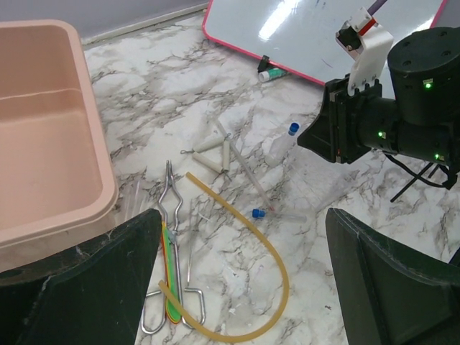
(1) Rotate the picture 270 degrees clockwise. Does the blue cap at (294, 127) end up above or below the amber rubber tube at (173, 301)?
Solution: Above.
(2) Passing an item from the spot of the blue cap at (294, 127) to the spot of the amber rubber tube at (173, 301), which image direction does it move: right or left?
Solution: Left.
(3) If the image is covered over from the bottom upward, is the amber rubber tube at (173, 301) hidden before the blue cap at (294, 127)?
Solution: Yes.
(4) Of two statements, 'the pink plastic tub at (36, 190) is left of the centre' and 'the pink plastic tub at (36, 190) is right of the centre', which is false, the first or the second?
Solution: The second.
